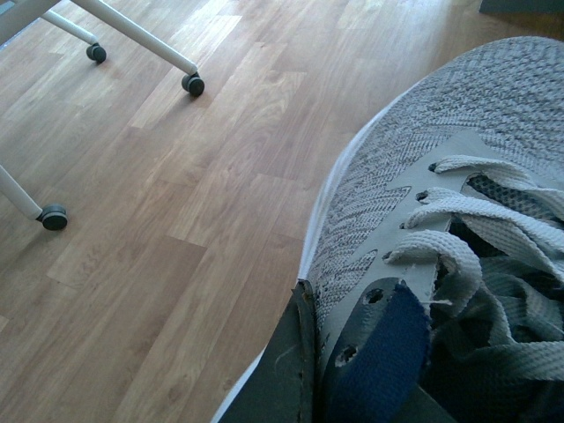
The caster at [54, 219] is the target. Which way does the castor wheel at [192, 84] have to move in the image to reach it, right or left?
left
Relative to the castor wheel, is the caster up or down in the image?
down
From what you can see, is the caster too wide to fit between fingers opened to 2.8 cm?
yes
